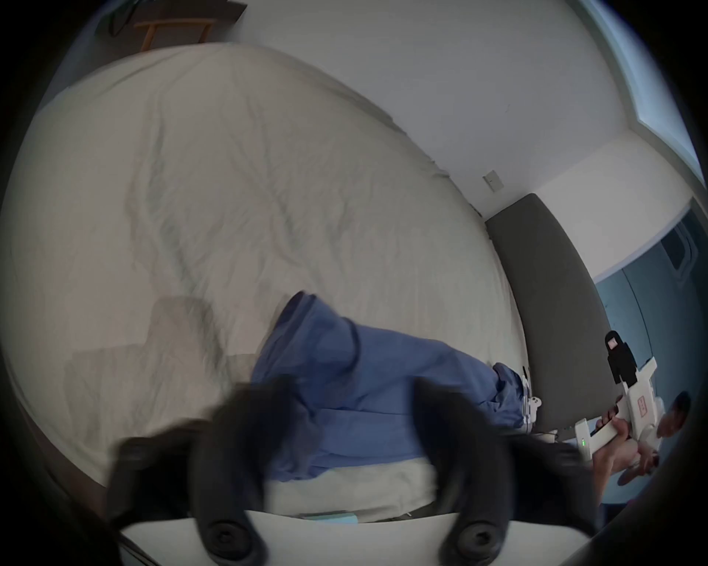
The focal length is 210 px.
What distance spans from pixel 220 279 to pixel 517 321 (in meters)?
1.194

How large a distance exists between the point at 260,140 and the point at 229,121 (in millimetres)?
67

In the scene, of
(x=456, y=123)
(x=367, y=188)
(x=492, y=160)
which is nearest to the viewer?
(x=367, y=188)

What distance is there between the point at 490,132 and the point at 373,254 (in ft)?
4.465

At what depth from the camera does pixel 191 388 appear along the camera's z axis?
10.3 cm

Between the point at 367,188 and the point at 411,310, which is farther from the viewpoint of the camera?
the point at 367,188

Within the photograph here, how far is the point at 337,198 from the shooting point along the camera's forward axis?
296 millimetres

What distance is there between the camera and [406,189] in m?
0.508

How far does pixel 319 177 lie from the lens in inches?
11.45

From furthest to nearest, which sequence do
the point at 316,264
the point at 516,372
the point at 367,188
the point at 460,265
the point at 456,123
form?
the point at 456,123
the point at 516,372
the point at 460,265
the point at 367,188
the point at 316,264

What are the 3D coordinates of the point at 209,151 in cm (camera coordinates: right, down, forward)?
(-17.6, -16.1, 18.0)

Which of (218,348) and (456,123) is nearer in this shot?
(218,348)

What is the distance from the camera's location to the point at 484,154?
40.43 inches

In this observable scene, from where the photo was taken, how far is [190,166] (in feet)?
0.520

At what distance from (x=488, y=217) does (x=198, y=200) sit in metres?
1.812

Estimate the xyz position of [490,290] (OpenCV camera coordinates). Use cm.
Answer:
(50.0, 2.1, 66.8)

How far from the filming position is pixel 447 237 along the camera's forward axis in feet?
1.810

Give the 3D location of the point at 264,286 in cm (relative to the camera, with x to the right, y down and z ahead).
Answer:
(-7.8, 0.2, 17.2)

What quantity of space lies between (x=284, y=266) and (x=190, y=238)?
0.303 feet

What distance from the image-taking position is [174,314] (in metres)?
0.114

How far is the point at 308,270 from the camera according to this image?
0.693 ft

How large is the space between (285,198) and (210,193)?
0.090 m

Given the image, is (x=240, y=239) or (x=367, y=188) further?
(x=367, y=188)
